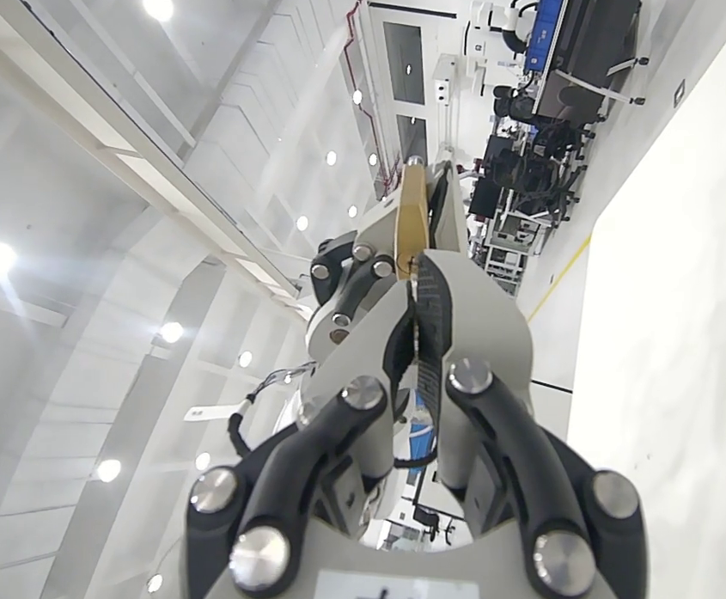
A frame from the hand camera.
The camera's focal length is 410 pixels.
Which is the more distant of the thin key at [411, 293] and the padlock at [411, 216]?
the padlock
Which is the more distant of the spot at [98, 231] and the spot at [544, 180]?
the spot at [544, 180]
Which is the more distant of the spot at [554, 150] and the spot at [704, 590]?
the spot at [554, 150]
